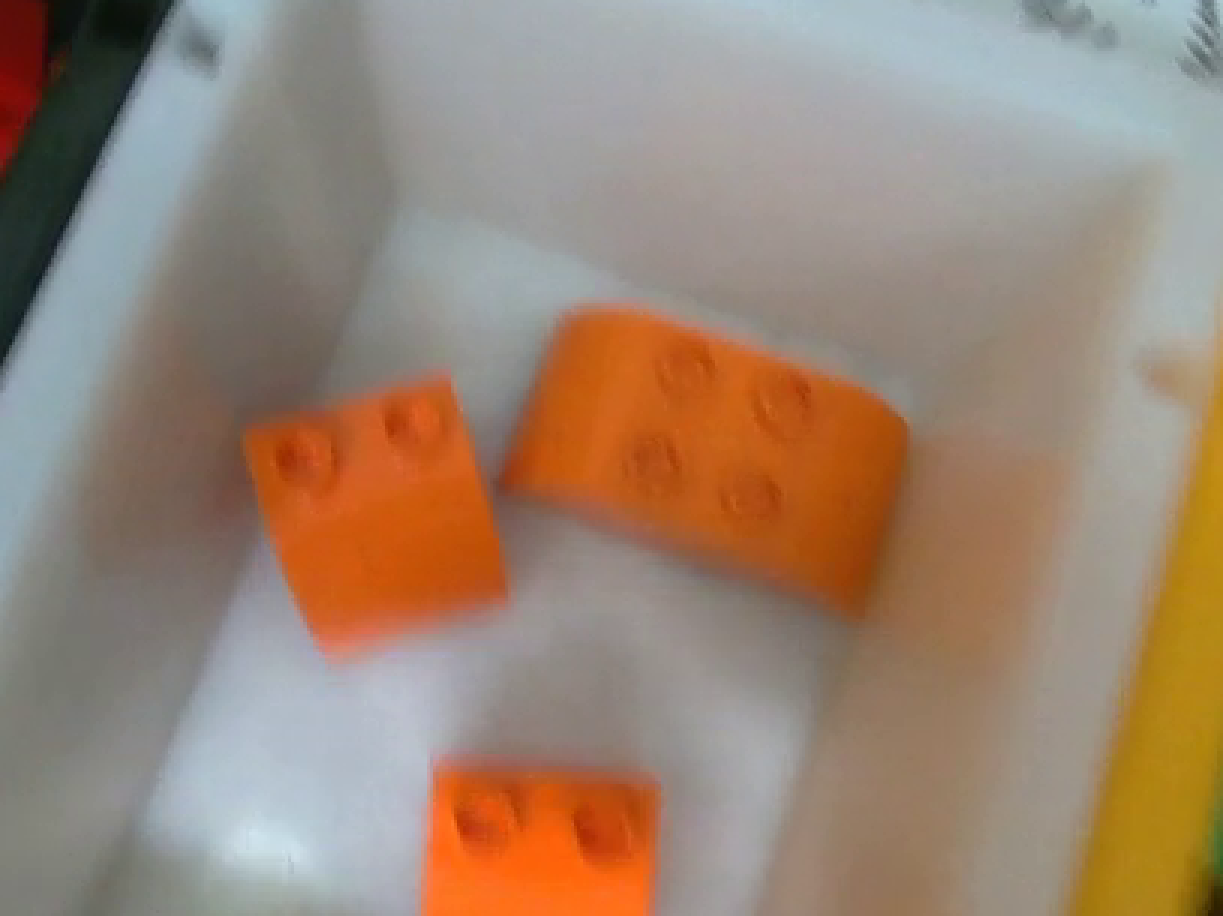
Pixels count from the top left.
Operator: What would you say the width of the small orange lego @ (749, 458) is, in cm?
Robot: 3.2cm
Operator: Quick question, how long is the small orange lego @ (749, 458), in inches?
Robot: 2.3in
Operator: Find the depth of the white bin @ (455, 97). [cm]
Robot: 16.8cm
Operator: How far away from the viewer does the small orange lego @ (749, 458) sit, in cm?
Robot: 17.9cm
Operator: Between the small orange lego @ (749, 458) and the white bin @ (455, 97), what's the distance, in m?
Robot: 0.068m
